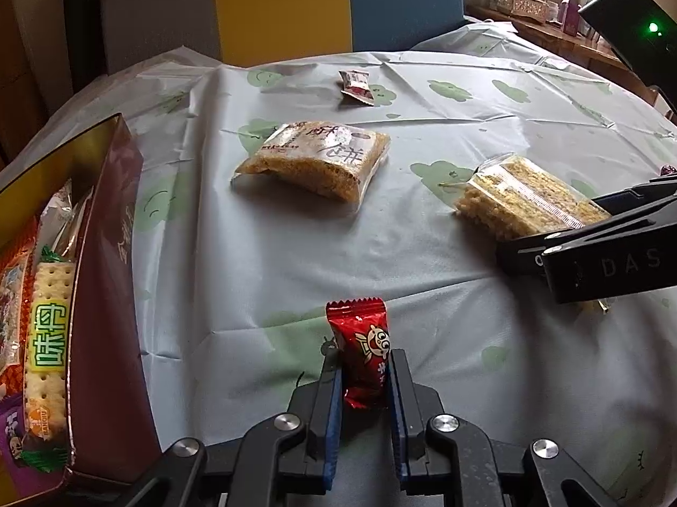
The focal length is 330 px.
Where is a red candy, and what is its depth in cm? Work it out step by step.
Pixel: (363, 353)
Edges: (341, 356), (389, 350)
Size in the image = √((389 - 341)² + (356 - 350)²) = 48 px
Real size ≈ 1.6 cm
Distance = focal length × real size / size in the image = 330 × 1.6 / 48 = 11.0 cm
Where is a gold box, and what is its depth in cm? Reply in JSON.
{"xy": [113, 241], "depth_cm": 13.1}
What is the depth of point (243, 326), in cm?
13.3
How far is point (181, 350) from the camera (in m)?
0.130
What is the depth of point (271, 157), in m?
0.178
